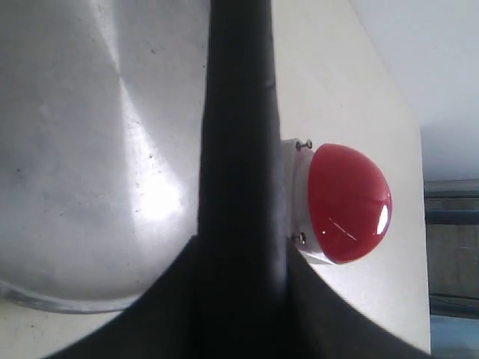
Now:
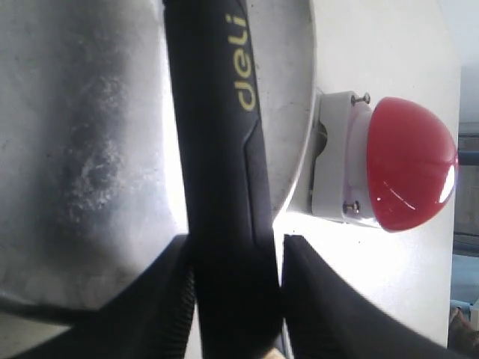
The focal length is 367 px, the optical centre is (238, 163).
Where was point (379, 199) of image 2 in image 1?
[324, 232]
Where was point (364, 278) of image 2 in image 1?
hidden
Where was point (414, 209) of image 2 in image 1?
[355, 240]
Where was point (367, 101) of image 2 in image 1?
[309, 146]
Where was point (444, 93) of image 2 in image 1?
[404, 151]
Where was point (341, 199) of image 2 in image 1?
[290, 231]
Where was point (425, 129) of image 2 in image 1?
[359, 169]
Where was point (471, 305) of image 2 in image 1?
out of view
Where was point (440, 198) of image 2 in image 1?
[377, 230]
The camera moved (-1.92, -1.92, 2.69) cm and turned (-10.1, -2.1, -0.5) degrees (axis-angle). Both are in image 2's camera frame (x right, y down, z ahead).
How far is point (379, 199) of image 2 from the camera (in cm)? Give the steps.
Same point in image 1: (324, 232)
Lens distortion: small
Corrected for the turn = (324, 232) rotated by (10.1, 2.1, 0.5) degrees = (336, 168)
Shift in x = 336 - 379 = -43 px
Pixels from centre = 336 - 238 = 98 px
Depth = (focal length * move right - pixels from centre * move ahead) / shift = (367 * (-1.92) - 98 * 2.69) / (-43) = (-704.64 - 263.62) / (-43) = -968.26 / (-43) = 22.5 cm
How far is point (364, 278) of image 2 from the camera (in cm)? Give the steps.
Same point in image 1: hidden, so can't triangulate
Depth by eye ≈ 33.6 cm
